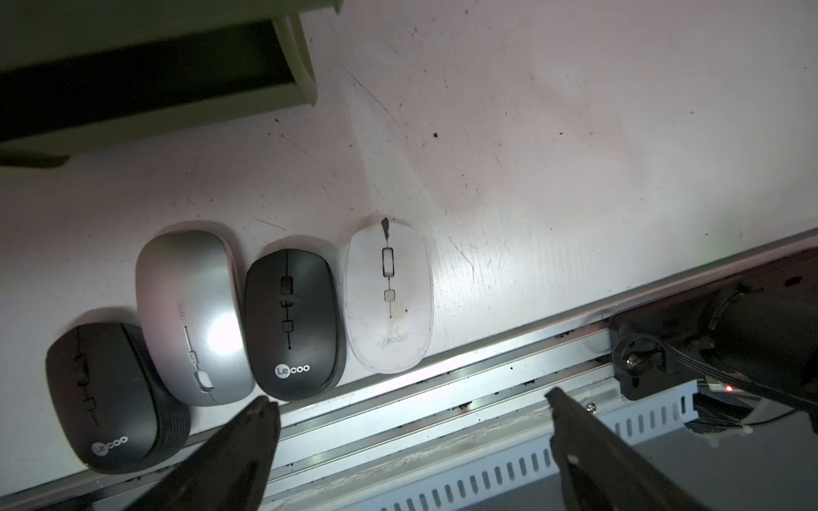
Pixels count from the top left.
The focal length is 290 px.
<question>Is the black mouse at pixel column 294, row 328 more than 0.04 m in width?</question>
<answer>Yep.</answer>
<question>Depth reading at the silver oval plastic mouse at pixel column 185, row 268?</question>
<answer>About 0.171 m.</answer>
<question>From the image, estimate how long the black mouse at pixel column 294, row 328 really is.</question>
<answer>About 0.089 m.</answer>
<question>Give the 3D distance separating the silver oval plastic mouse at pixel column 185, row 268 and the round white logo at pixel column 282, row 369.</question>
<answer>About 0.081 m.</answer>
